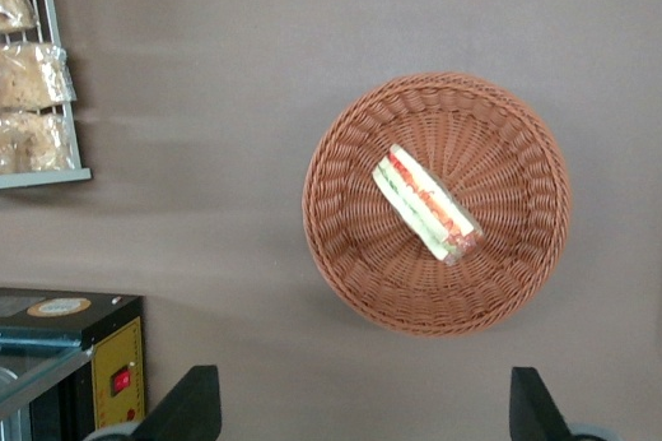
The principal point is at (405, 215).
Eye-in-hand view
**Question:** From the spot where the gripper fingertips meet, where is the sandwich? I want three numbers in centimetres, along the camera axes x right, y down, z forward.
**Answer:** (3.5, -6.4, 33.4)

